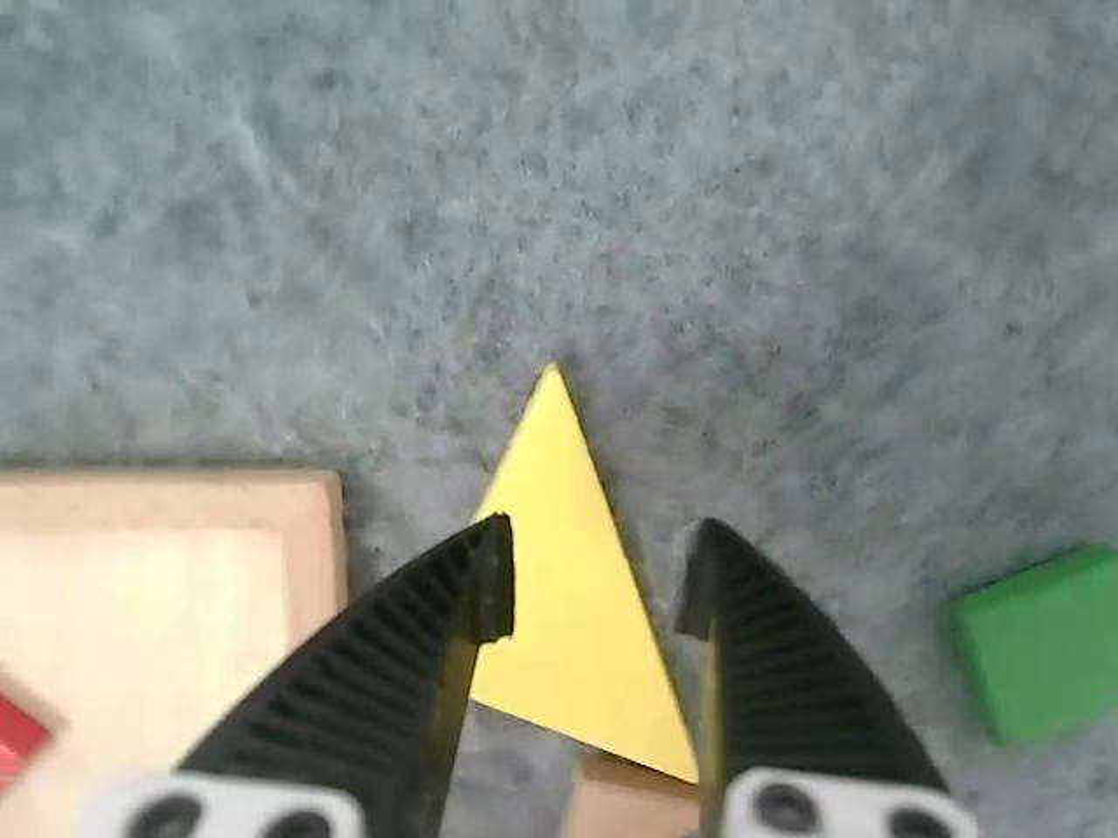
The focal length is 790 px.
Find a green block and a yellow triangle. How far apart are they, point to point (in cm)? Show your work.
Green block: pixel (1047, 636), depth ≈ 16.5 cm
Yellow triangle: pixel (566, 576), depth ≈ 16.6 cm
Offset in the image plane ≈ 10.1 cm
Depth offset = 16.6 - 16.5 = 0.1 cm
Distance = √(offset in the image plane² + depth offset²) = √(10.1² + 0.1²) = 10.1 cm
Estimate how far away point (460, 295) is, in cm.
15.4
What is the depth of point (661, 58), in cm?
14.7
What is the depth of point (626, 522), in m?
0.17
